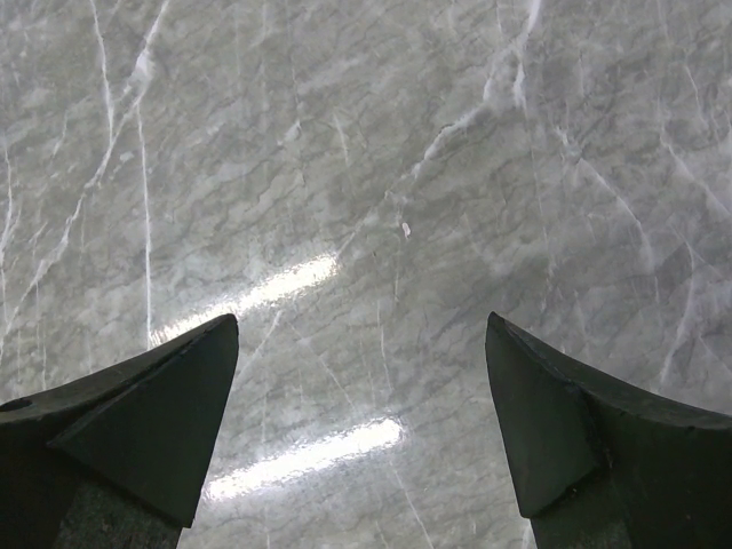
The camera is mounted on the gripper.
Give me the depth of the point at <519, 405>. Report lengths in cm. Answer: 11.3 centimeters
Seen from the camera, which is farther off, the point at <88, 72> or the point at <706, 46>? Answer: The point at <88, 72>
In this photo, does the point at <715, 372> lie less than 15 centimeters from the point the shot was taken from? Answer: No
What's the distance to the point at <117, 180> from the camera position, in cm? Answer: 27.0 centimeters
